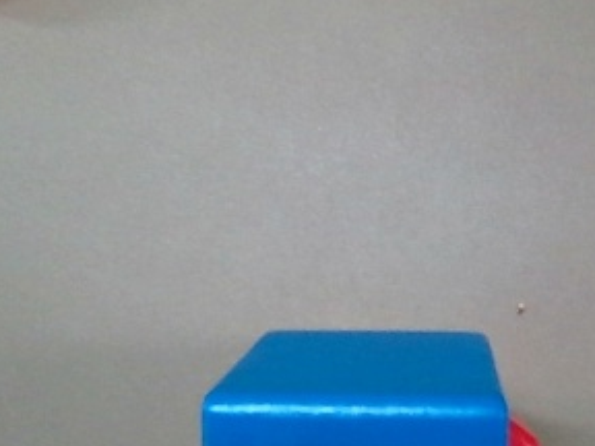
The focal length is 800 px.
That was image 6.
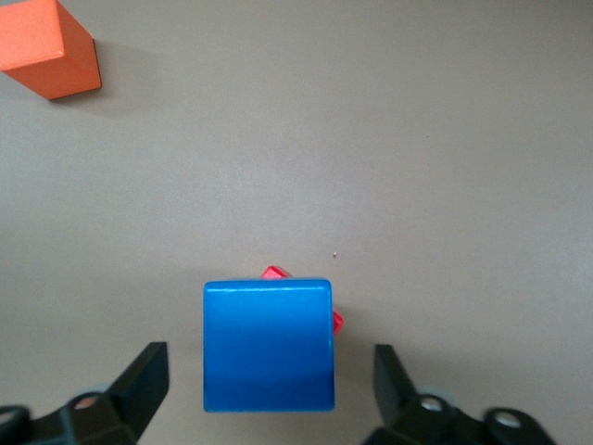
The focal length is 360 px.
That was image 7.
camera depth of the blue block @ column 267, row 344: 13.0 centimeters
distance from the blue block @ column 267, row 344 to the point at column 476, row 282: 21.4 centimeters
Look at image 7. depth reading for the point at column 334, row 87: 30.3 centimeters
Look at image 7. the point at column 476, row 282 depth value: 28.1 centimeters
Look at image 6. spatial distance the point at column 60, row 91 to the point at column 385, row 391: 25.4 centimeters
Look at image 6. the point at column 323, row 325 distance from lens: 30.8 centimeters
